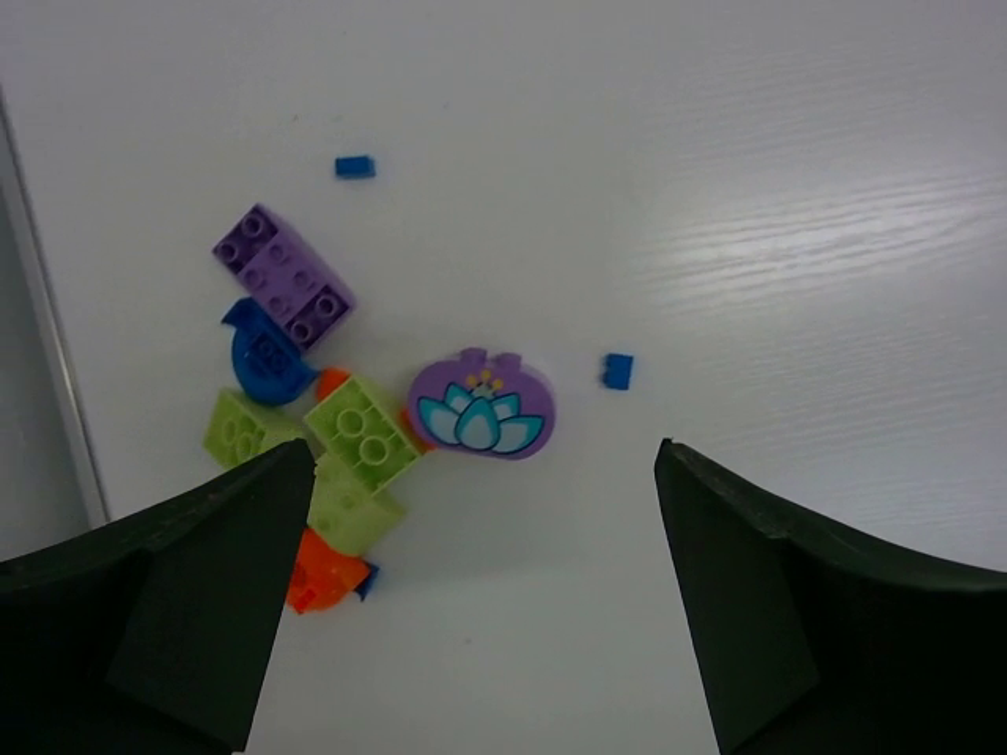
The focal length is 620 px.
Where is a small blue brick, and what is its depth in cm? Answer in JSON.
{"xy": [357, 165], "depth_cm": 27.5}
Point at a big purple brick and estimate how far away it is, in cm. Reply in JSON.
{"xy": [271, 260], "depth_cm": 26.8}
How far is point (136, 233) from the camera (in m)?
0.29
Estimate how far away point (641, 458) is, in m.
0.28
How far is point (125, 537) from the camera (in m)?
0.09
